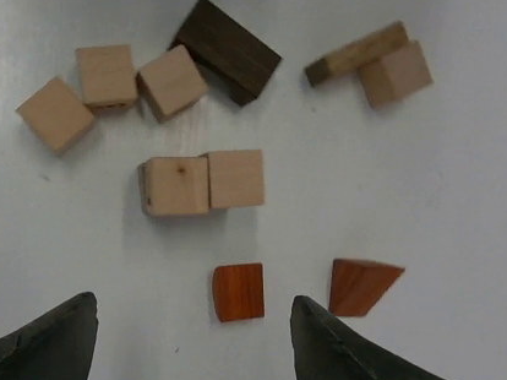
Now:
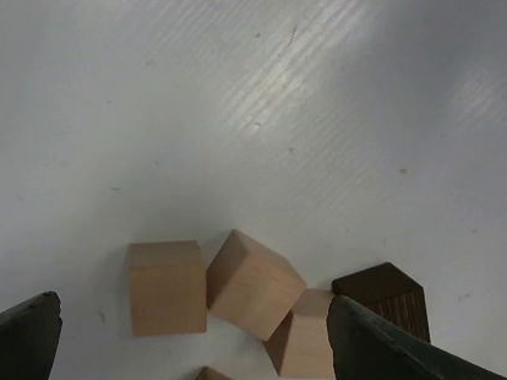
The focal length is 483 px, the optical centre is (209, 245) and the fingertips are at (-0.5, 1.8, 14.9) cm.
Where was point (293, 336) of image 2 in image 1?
[151, 83]
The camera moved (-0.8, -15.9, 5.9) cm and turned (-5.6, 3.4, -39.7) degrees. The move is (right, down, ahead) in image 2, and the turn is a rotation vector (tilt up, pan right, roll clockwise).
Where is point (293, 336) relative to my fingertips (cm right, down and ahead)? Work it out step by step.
In image 1: (151, 83)
Lens distortion: small
Without the rotation = (151, 83) rotated by (5.6, -3.4, 39.7) degrees = (260, 22)
Shift in y = 22 - 336 = -314 px
Pixels from centre = 22 - 245 = -223 px
Depth = (focal length * move down - pixels from centre * move ahead) / shift = (483 * (-15.9) - (-223) * 5.9) / (-314) = (-7679.7 - (-1315.7)) / (-314) = -6364 / (-314) = 20.3 cm
Right of the camera = (x - centre x) * depth / focal length = (293 - 209) * 20.3 / 483 = 3.5 cm
Down from the camera = (y - centre y) * depth / focal length = (336 - 245) * 20.3 / 483 = 3.8 cm
Offset = (right, down, depth) - fingertips = (3.5, 3.8, 20.3) - (-0.5, 1.8, 14.9) = (4.0, 2.0, 5.4) cm
Between the fingers? no
